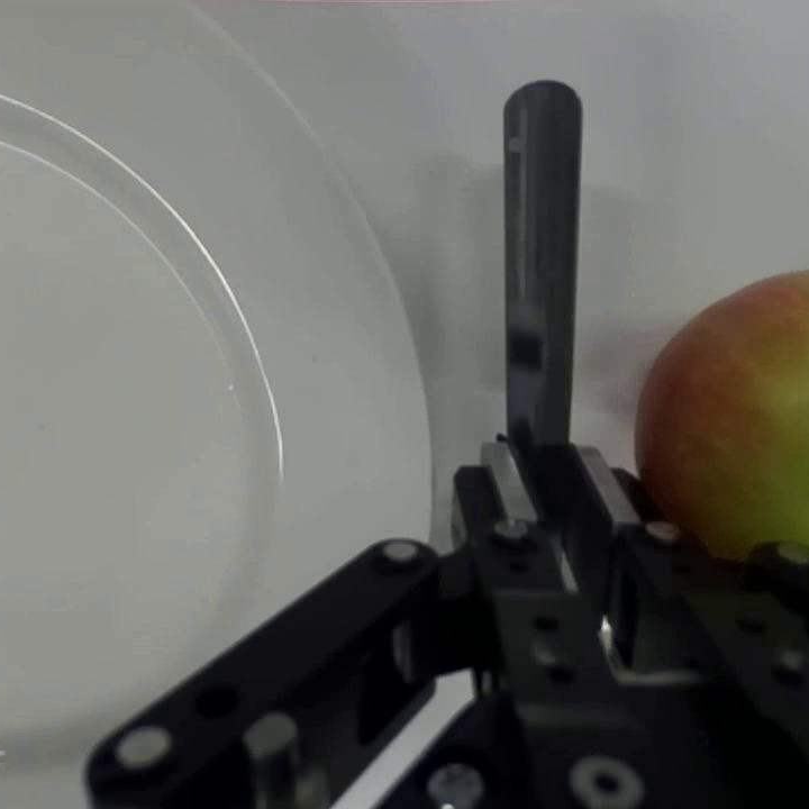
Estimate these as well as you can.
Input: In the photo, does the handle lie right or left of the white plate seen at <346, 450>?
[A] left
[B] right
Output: B
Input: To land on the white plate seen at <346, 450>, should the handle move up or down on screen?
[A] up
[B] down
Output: B
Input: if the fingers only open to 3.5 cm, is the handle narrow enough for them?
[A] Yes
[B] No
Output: A
